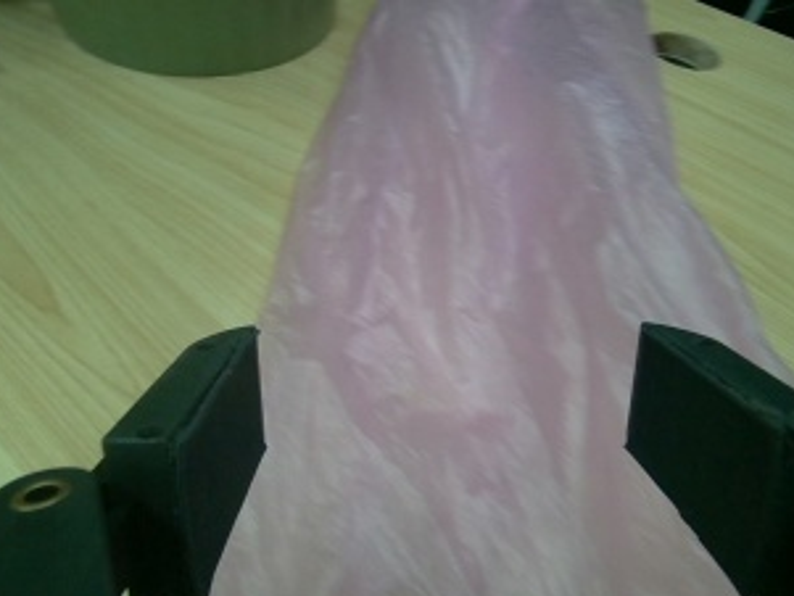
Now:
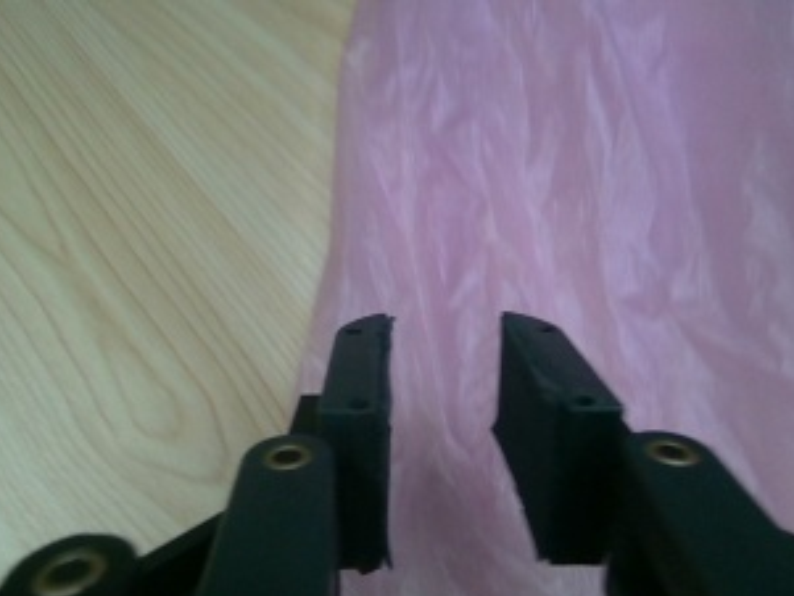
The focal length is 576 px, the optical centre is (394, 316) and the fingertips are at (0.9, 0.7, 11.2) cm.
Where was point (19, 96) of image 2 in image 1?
[90, 280]
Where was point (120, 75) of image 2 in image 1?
[161, 256]
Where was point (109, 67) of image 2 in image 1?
[152, 251]
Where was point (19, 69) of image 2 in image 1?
[87, 260]
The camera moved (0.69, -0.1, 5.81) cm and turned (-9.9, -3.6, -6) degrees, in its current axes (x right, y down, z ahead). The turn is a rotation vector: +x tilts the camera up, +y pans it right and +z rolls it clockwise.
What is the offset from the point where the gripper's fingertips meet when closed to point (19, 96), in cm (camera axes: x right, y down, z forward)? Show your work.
Same point in image 1: (90, 280)
Lens distortion: small
With the camera's turn undone = (90, 280) rotated by (9.9, 3.6, 6) degrees = (137, 151)
Shift in x = 137 − 19 = 118 px
Pixels from centre = 137 − 394 = -257 px
Depth = (focal length × move right − pixels from centre × move ahead) ÷ shift = (576 × 0.69 − (-257) × 5.81) ÷ 118 = (397.44 − (-1493.17)) ÷ 118 = 1890.61 ÷ 118 = 16.0 cm
Right of the camera = (x − centre x) × depth ÷ focal length = (19 − 394) × 16.0 ÷ 576 = -10.4 cm
Down from the camera = (y − centre y) × depth ÷ focal length = (96 − 316) × 16.0 ÷ 576 = -6.1 cm
From the fingertips = (right, down, depth) − fingertips = (-10.4, -6.1, 16.0) − (0.9, 0.7, 11.2) = (-11.3, -6.8, 4.8) cm
Would closing now pinch that exact spot? no
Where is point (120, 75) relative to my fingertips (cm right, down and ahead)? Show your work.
Same point in image 1: (161, 256)
Lens distortion: small
With the camera's turn undone = (161, 256) rotated by (9.9, 3.6, 6) degrees = (207, 132)
Shift in x = 207 − 120 = 87 px
Pixels from centre = 207 − 394 = -187 px
Depth = (focal length × move right − pixels from centre × move ahead) ÷ shift = (576 × 0.69 − (-187) × 5.81) ÷ 87 = (397.44 − (-1086.47)) ÷ 87 = 1483.91 ÷ 87 = 17.1 cm
Right of the camera = (x − centre x) × depth ÷ focal length = (120 − 394) × 17.1 ÷ 576 = -8.1 cm
Down from the camera = (y − centre y) × depth ÷ focal length = (75 − 316) × 17.1 ÷ 576 = -7.2 cm
From the fingertips = (right, down, depth) − fingertips = (-8.1, -7.2, 17.1) − (0.9, 0.7, 11.2) = (-9.0, -7.9, 5.9) cm
Would closing now pinch that exact spot? no
